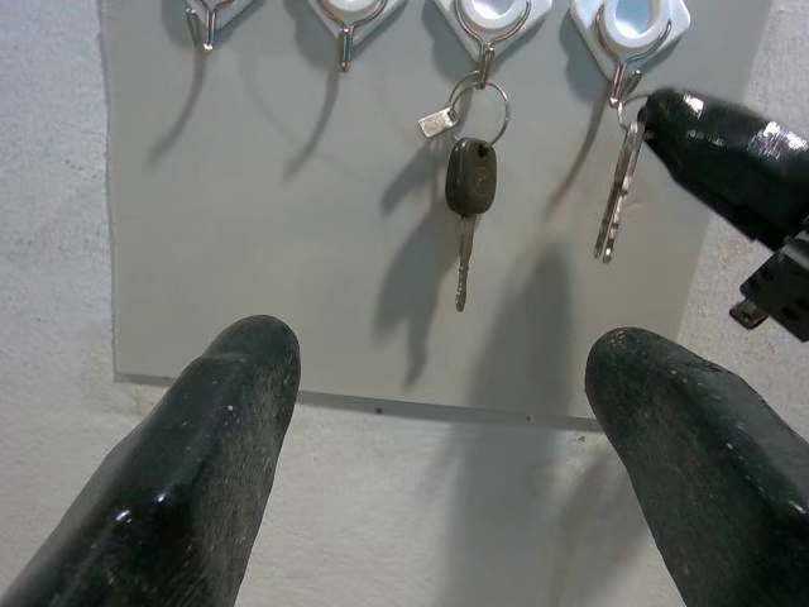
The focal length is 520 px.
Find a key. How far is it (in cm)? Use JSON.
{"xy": [470, 190], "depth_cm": 22.3}
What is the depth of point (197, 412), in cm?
6.6
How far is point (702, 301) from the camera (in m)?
0.264
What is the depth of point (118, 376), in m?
0.274
